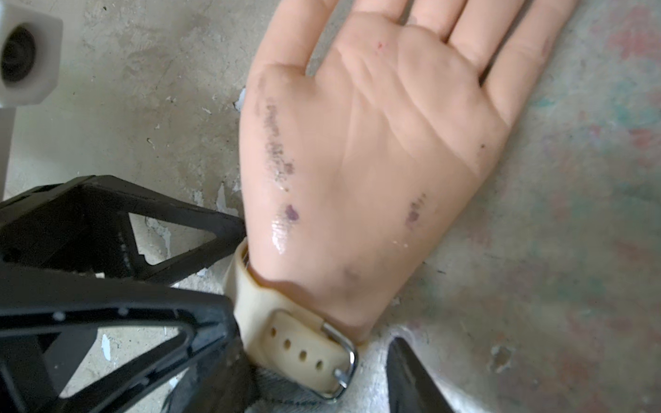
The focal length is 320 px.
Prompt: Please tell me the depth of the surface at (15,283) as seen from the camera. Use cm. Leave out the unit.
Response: 8.6

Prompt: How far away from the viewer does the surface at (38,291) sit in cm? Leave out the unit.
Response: 8.6

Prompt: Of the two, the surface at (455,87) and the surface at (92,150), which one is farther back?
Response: surface at (92,150)

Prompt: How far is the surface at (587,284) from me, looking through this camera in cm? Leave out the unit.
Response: 10.7

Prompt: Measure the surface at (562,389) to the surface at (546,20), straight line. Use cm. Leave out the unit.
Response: 11.1

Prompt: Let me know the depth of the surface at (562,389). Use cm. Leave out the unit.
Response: 11.1

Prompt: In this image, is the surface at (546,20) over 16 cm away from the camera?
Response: no

